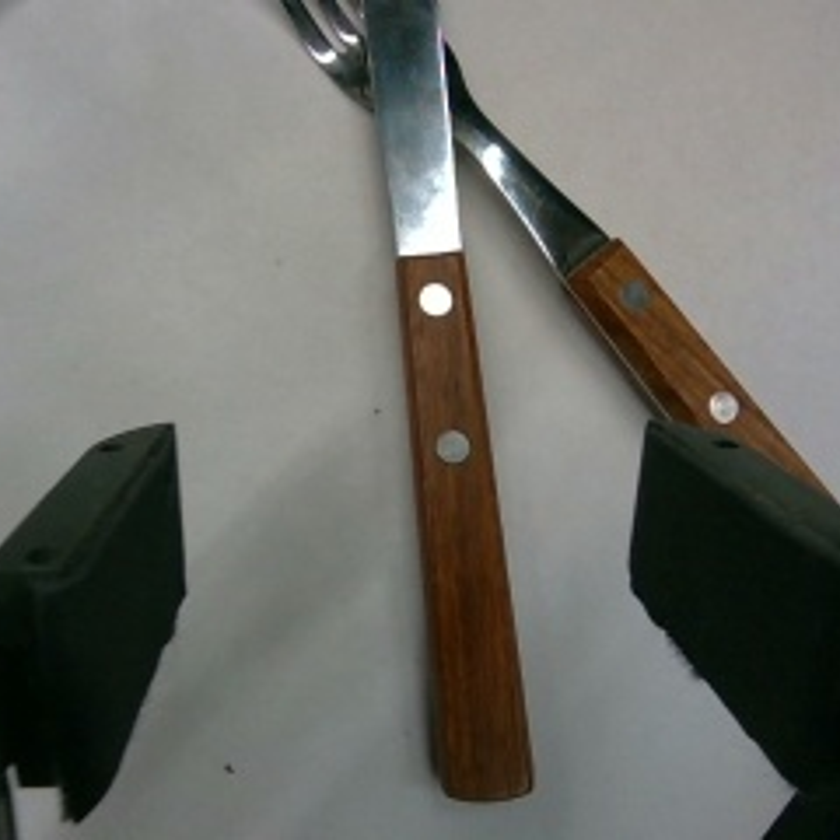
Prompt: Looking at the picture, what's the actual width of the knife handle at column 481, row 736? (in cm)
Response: 1.4 cm, roughly.

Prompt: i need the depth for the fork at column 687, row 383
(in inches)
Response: Roughly 5.6 in.

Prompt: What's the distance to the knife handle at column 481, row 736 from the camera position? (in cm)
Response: It's roughly 13.2 cm from the lens.

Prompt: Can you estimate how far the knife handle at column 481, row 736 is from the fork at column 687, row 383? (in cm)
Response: Somewhere around 7.5 cm.

